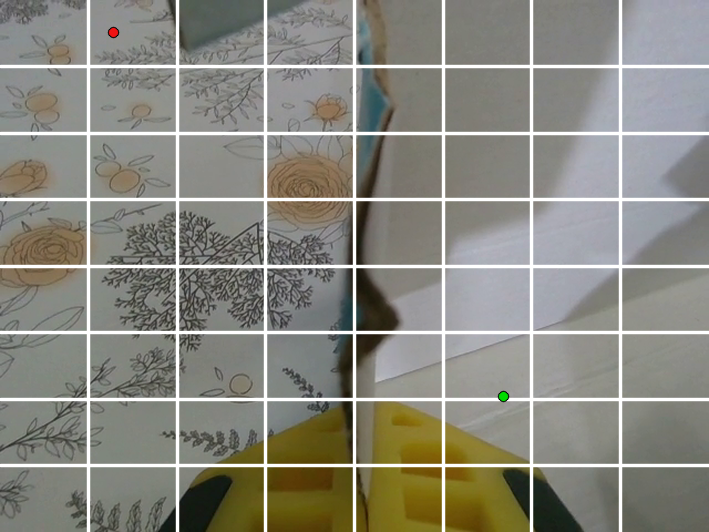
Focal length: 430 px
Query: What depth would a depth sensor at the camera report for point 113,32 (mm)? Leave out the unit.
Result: 226
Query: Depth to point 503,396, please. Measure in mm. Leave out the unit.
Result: 163
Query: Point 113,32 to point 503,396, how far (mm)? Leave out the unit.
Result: 261
